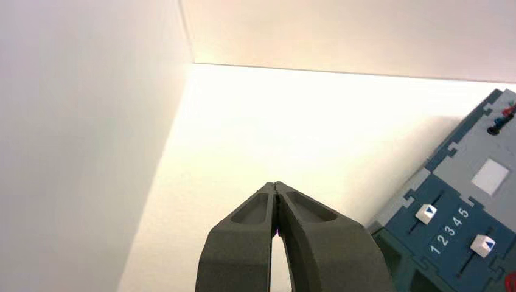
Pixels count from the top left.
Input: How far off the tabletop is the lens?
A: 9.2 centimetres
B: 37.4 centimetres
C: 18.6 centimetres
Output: B
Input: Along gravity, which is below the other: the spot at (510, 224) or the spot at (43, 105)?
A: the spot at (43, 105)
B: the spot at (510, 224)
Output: B
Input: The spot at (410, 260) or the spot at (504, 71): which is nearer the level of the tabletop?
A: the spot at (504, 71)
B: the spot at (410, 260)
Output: A
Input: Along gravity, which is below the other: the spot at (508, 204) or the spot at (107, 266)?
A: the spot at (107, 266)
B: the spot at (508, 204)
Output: A
